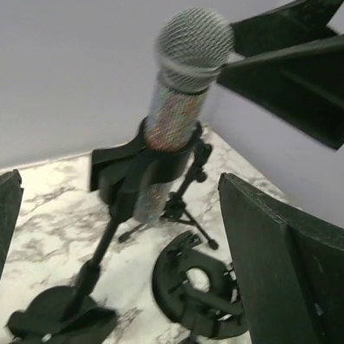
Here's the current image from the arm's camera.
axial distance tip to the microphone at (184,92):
8.8 centimeters.
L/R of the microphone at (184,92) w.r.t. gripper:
Right.
